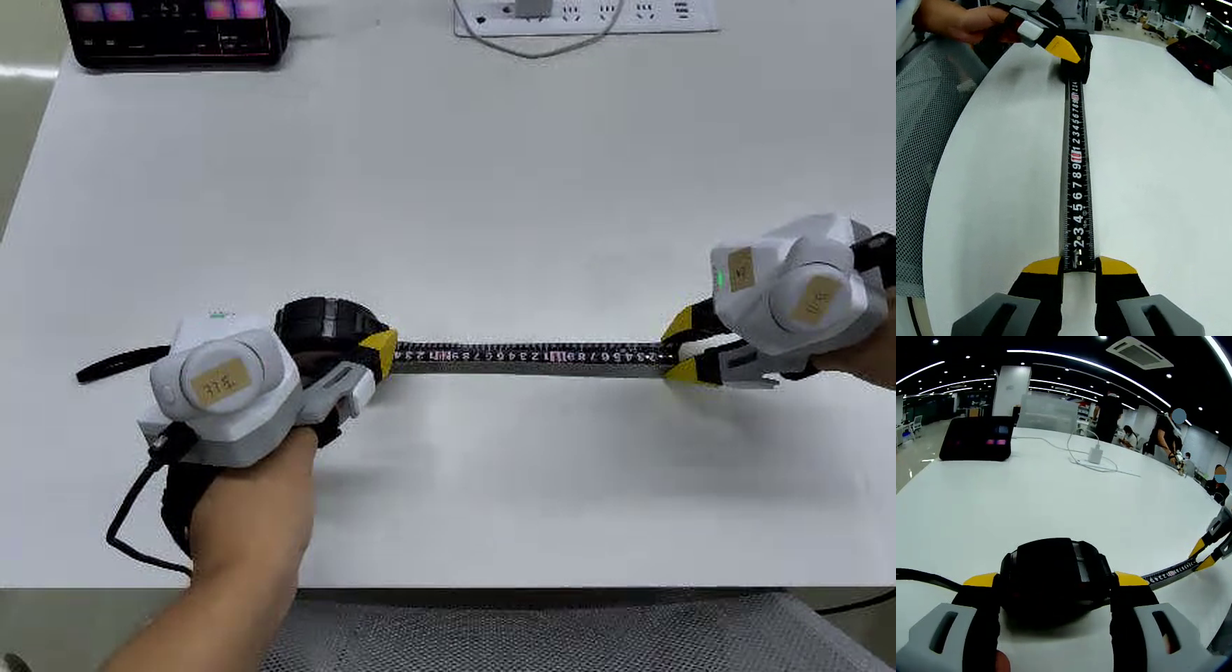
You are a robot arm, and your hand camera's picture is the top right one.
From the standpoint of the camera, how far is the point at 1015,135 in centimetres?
19.0

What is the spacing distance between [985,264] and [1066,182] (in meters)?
0.112

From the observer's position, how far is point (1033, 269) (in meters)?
0.082

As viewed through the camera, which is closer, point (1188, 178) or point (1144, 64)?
point (1188, 178)

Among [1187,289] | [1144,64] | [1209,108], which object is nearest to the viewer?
[1187,289]

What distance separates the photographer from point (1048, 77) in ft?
0.841

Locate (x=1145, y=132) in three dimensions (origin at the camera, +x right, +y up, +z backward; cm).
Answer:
(10.3, 4.7, -18.8)

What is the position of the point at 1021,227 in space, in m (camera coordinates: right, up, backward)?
(-0.039, -0.053, -0.138)

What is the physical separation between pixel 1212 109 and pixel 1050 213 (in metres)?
0.379

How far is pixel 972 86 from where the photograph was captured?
0.287 meters

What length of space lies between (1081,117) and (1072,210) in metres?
0.115

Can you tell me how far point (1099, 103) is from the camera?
0.214 m

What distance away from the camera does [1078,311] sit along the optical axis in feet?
0.325

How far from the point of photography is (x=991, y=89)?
252 millimetres

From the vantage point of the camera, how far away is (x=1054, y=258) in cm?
9.5

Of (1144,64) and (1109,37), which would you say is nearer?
(1144,64)

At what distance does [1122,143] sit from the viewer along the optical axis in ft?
0.587

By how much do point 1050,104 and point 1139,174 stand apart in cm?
14.9

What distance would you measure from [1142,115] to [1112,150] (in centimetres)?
8.4

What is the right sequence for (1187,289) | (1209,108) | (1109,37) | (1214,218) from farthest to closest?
(1109,37) > (1209,108) > (1214,218) > (1187,289)

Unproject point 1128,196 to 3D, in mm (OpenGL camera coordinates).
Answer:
(62, -28, -148)

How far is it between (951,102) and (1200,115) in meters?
0.459

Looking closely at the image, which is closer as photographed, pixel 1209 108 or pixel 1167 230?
pixel 1167 230
